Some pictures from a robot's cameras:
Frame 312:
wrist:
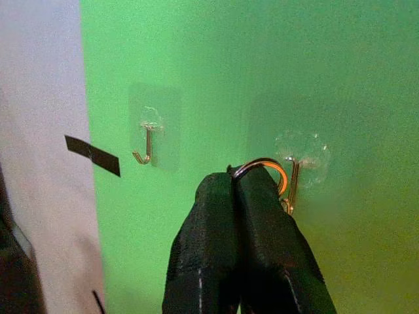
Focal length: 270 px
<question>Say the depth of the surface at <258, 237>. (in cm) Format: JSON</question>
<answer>{"answer_cm": 6.3}</answer>
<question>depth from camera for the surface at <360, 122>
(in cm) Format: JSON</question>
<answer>{"answer_cm": 10.4}</answer>
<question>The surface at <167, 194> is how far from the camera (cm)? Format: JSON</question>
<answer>{"answer_cm": 19.4}</answer>
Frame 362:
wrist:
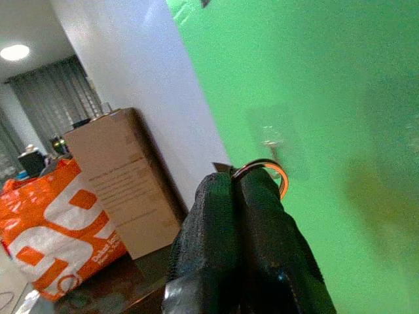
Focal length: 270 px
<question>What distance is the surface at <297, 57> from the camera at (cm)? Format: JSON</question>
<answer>{"answer_cm": 11.9}</answer>
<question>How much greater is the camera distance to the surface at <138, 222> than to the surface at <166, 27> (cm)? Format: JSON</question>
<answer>{"answer_cm": 43.3}</answer>
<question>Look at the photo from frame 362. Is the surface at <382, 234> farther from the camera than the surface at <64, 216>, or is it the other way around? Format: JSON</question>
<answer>{"answer": "surface at <64, 216>"}</answer>
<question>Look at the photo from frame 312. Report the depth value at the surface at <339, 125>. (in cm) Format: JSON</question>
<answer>{"answer_cm": 10.9}</answer>
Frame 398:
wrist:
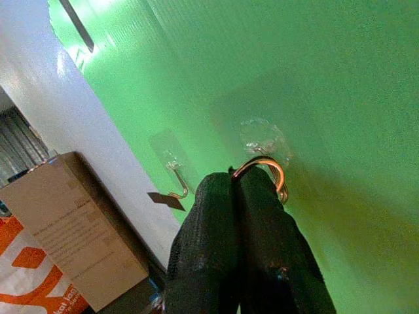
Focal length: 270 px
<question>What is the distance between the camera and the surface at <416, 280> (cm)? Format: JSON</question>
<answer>{"answer_cm": 8.0}</answer>
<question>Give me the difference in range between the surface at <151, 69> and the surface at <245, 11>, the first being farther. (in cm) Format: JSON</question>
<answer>{"answer_cm": 5.8}</answer>
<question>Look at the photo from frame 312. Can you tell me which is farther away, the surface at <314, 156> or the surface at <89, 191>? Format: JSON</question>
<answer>{"answer": "surface at <89, 191>"}</answer>
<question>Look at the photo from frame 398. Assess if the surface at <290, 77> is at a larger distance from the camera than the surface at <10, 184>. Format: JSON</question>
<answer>{"answer": false}</answer>
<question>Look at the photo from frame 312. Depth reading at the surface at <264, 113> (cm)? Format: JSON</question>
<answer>{"answer_cm": 13.0}</answer>
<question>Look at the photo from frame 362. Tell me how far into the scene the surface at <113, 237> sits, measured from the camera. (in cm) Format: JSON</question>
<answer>{"answer_cm": 73.3}</answer>
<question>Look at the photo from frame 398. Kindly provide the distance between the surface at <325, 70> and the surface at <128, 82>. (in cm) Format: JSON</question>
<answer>{"answer_cm": 13.1}</answer>
